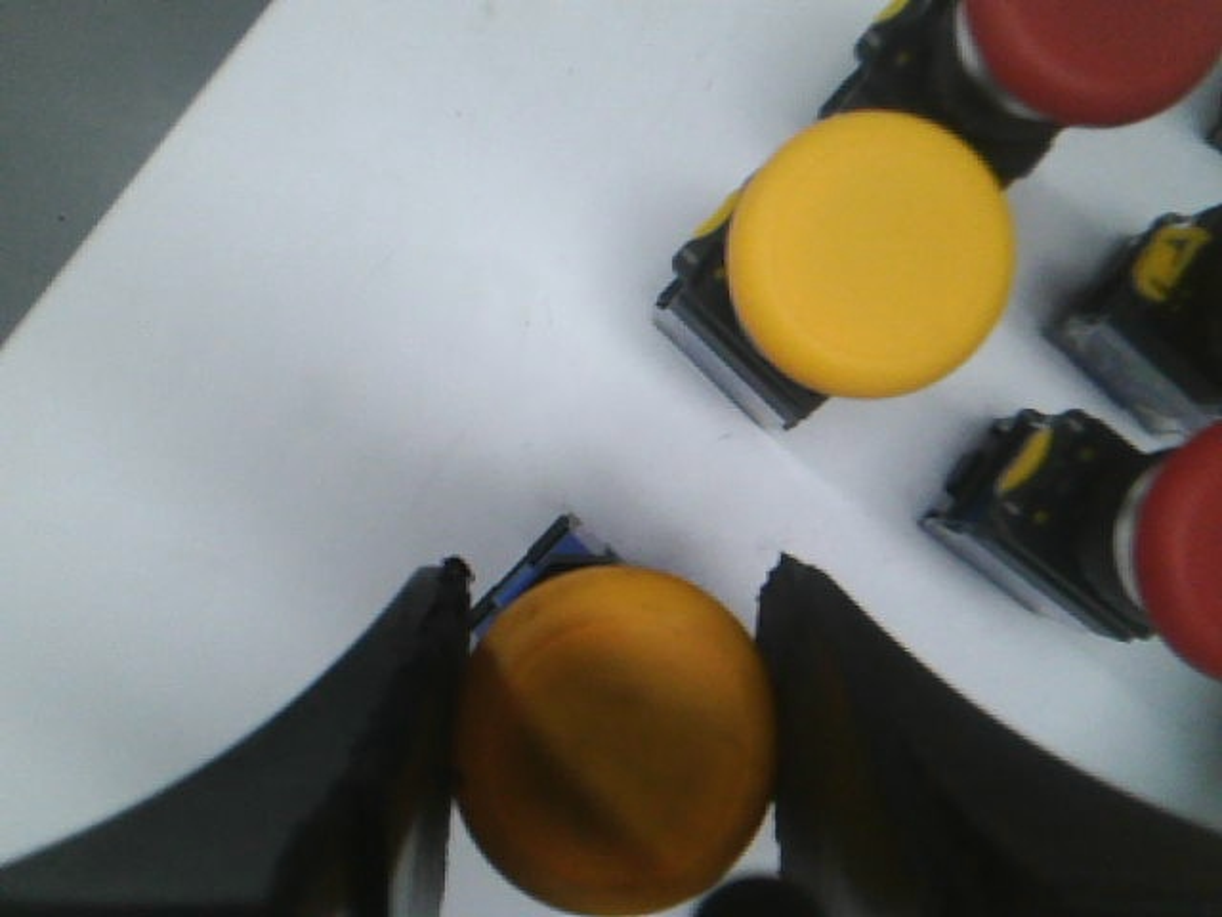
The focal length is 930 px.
Rotate this image 180 degrees: would the red button at (1177, 545) then appear higher than the yellow button at (871, 234)?

yes

If the red button at (1177, 545) were nudged slightly to the left in the image, would the gap between it and the yellow button at (871, 234) in the photo shrink?

yes

To approach the yellow button at (871, 234) from the side facing the red button at (1177, 545), do I come in from the right or left, in the camera view?

right

